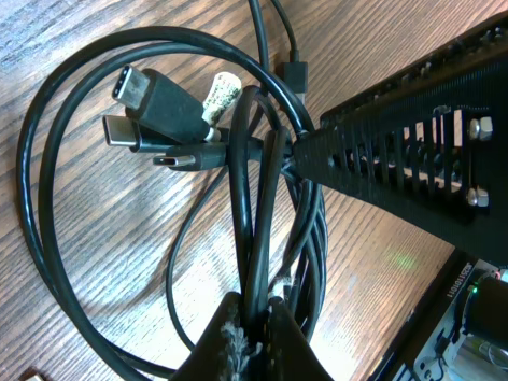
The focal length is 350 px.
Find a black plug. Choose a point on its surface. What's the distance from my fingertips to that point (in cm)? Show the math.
Where the fingertips would meet: at (257, 312), depth ≈ 9.5 cm
Black plug: at (163, 107), depth ≈ 12.8 cm
Forward = object depth − fingertip depth = 12.8 − 9.5 = 3.3 cm
Right of the fingertips ≈ -3.5 cm
Down from the fingertips ≈ -6.3 cm
Distance = √(forward² + right² + down²) = √(3.3² + (-3.5)² + (-6.3)²) = 7.9 cm
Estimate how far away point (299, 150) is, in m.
0.139
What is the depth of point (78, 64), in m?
0.142
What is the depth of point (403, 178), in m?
0.117
